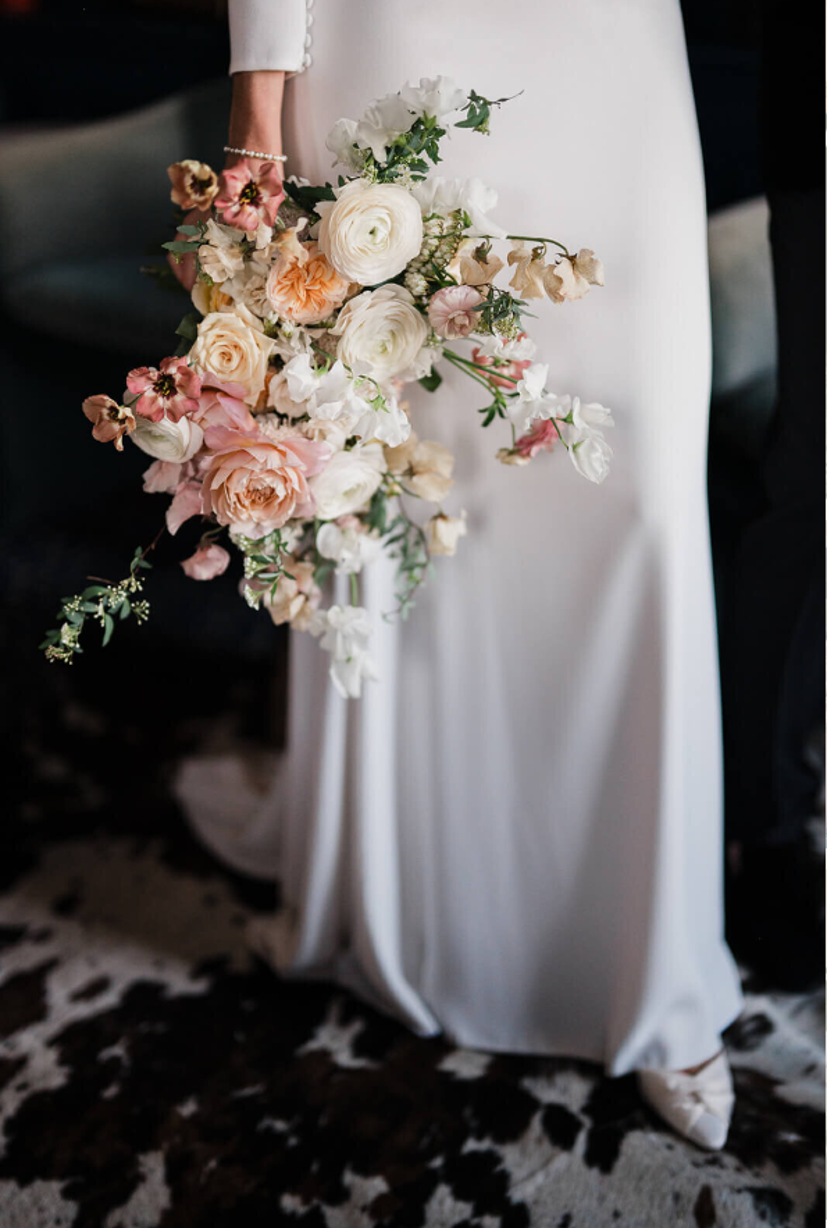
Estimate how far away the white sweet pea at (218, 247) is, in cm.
84.6
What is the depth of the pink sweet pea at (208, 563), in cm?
95.5
